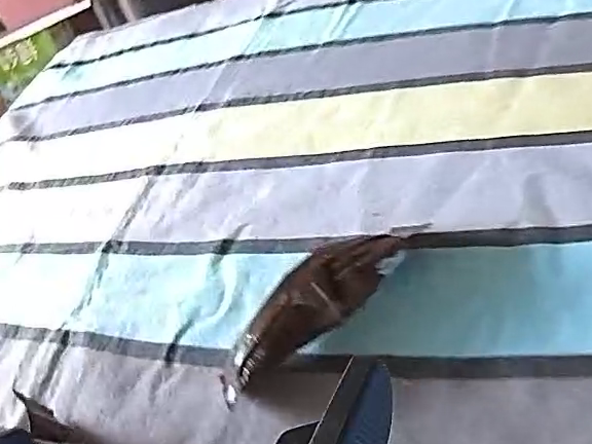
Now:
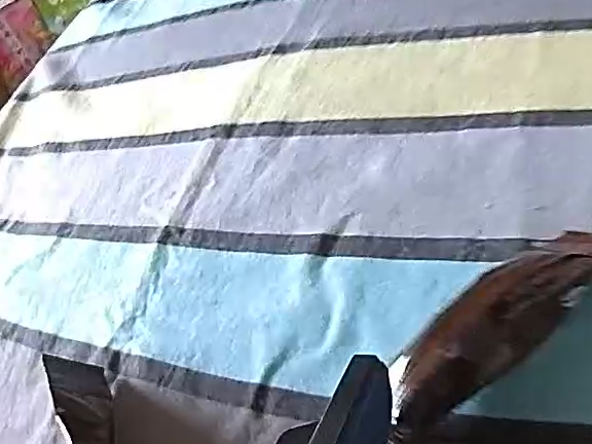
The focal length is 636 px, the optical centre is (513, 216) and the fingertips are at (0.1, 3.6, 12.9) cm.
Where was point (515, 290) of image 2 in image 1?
[338, 261]
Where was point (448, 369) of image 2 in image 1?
[286, 317]
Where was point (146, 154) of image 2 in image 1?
[93, 189]
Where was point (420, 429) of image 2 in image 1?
[270, 362]
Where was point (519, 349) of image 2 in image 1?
[346, 305]
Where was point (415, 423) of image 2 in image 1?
[263, 358]
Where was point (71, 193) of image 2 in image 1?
[31, 221]
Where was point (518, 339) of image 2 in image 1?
[344, 297]
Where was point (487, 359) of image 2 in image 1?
[321, 312]
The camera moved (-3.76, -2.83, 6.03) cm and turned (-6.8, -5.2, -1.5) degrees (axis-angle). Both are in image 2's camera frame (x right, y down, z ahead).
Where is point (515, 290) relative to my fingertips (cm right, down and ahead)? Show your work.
Match in image 1: (338, 261)
Lens distortion: small
Without the rotation = (338, 261) rotated by (6.8, 5.2, 1.5) degrees = (399, 181)
Disparity in x = 399 − 515 = -116 px
Pixels from centre = 399 − 513 = -114 px
Depth = (focal length × move right − pixels from centre × move ahead) / disparity = (636 × (-3.76) − (-114) × 6.03) / (-116) = (-2391.36 − (-687.42)) / (-116) = -1703.94 / (-116) = 14.7 cm
Right of the camera = (x − centre x) × depth / focal length = (515 − 513) × 14.7 / 636 = 0.0 cm
Down from the camera = (y − centre y) × depth / focal length = (290 − 216) × 14.7 / 636 = 1.7 cm
Offset = (right, down, depth) − fingertips = (0.0, 1.7, 14.7) − (0.1, 3.6, 12.9) = (-0.1, -1.9, 1.8) cm
Would closing now pinch that exact spot? no
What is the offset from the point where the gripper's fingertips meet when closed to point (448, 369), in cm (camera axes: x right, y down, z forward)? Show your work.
Match in image 1: (286, 317)
Lens distortion: large, but it mostly cancels out here
Without the rotation = (286, 317) rotated by (6.8, 5.2, 1.5) degrees = (350, 234)
Disparity in y = 234 − 369 = -135 px
Pixels from centre = 234 − 216 = 18 px
Depth = (focal length × move down − pixels from centre × move ahead) / disparity = (636 × (-2.83) − 18 × 6.03) / (-135) = (-1799.88 − 108.54) / (-135) = -1908.42 / (-135) = 14.1 cm
Right of the camera = (x − centre x) × depth / focal length = (448 − 513) × 14.1 / 636 = -1.4 cm
Down from the camera = (y − centre y) × depth / focal length = (369 − 216) × 14.1 / 636 = 3.4 cm
Offset = (right, down, depth) − fingertips = (-1.4, 3.4, 14.1) − (0.1, 3.6, 12.9) = (-1.5, -0.2, 1.2) cm
Would closing now pinch that exact spot? maybe
